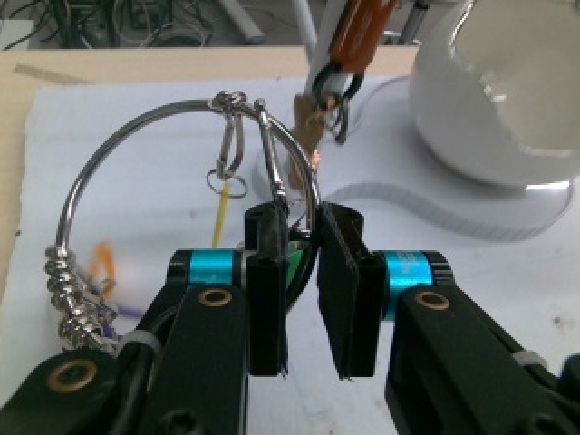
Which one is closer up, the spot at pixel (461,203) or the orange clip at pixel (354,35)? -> the orange clip at pixel (354,35)
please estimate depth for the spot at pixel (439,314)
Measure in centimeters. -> approx. 6.7 cm
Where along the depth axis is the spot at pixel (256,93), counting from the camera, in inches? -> approx. 12.8 in
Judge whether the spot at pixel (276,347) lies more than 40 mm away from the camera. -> yep
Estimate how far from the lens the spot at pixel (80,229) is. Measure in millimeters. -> approx. 221 mm
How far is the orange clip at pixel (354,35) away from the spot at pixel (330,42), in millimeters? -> approx. 11 mm
